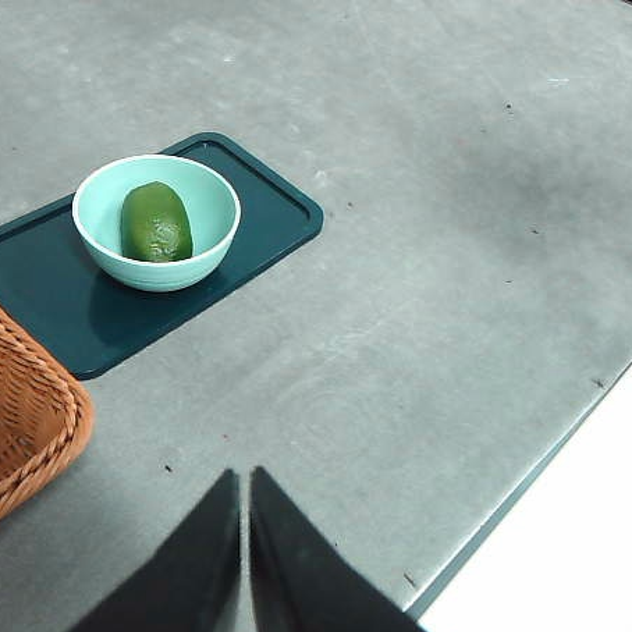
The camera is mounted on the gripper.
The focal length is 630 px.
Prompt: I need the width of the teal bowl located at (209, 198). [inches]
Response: 5 in

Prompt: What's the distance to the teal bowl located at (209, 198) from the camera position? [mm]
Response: 490 mm

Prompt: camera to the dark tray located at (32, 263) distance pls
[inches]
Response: 19 in

